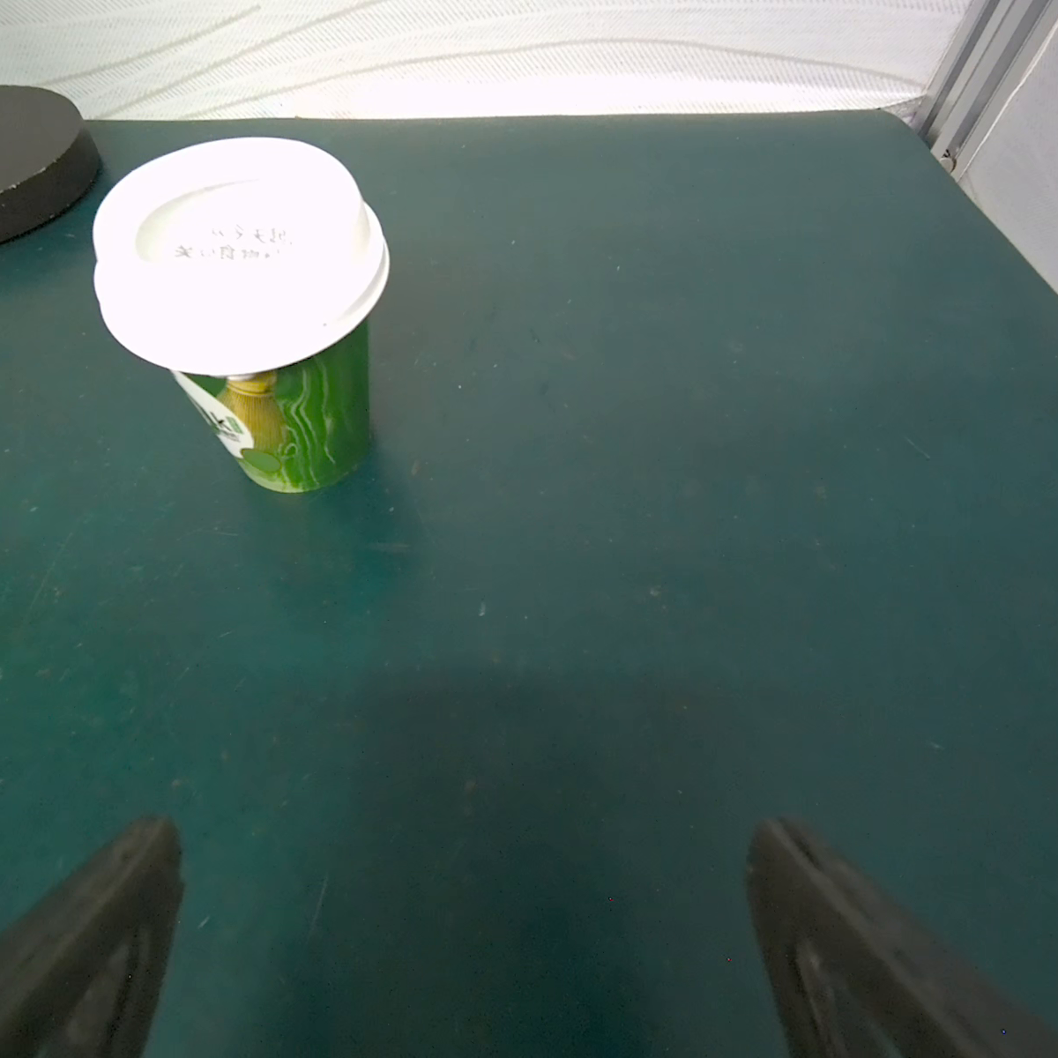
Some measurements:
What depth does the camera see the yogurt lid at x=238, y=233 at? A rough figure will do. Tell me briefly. Seen from the camera, the yogurt lid at x=238, y=233 lies at a depth of 15 centimeters.
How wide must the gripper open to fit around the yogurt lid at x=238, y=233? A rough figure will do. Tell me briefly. The width of the yogurt lid at x=238, y=233 is 7 centimeters.
